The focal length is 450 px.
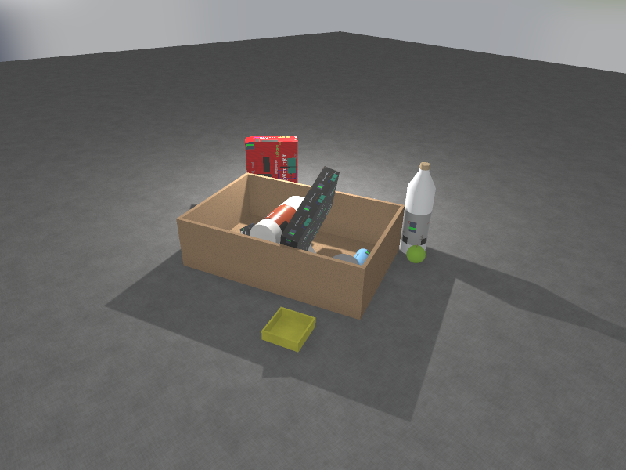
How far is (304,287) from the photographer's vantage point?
125.6 centimetres

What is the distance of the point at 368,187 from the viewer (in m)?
1.974

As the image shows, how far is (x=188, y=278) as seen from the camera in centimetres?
137.6

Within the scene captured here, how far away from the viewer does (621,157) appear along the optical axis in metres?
2.347

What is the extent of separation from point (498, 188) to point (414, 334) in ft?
3.573

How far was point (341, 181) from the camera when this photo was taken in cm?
202.7

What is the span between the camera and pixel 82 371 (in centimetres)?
105.4

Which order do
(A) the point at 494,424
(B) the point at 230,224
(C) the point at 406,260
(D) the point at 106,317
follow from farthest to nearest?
(B) the point at 230,224 > (C) the point at 406,260 > (D) the point at 106,317 > (A) the point at 494,424

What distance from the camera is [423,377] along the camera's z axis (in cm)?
105.5

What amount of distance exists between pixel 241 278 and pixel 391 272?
0.471 m

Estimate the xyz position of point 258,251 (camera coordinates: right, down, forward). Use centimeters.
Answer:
(-15.4, 4.8, 126.9)

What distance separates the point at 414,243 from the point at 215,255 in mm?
645

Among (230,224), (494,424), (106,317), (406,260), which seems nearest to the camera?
(494,424)

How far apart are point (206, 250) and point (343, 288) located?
1.463 feet

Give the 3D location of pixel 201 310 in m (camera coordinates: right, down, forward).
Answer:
(-0.311, 0.211, 1.249)

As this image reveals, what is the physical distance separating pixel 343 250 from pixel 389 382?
56.8cm

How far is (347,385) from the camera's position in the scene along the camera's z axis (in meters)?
1.031

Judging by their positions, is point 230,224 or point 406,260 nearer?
point 406,260

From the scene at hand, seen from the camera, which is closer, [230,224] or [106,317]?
[106,317]

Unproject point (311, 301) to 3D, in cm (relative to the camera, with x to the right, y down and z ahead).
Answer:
(-0.3, 18.8, 127.0)

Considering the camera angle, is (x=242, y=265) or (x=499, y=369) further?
(x=242, y=265)

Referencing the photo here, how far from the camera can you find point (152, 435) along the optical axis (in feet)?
3.000

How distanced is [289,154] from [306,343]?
0.776 meters
